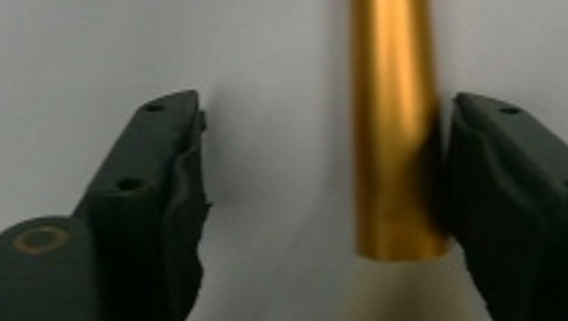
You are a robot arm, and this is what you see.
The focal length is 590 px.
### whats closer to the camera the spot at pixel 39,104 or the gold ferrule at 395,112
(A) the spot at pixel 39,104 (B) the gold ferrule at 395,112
B

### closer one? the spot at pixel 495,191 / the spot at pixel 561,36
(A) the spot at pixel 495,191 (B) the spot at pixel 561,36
A

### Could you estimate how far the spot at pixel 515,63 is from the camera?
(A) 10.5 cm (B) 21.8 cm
A

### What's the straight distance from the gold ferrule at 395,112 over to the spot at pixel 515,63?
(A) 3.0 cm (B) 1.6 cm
A

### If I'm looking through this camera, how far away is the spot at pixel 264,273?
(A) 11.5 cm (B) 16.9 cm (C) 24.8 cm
A

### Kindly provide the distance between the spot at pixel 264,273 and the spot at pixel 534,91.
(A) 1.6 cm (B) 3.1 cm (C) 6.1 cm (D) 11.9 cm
C

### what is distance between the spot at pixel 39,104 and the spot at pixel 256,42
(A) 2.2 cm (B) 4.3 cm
B

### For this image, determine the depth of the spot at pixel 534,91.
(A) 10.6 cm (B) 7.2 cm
A

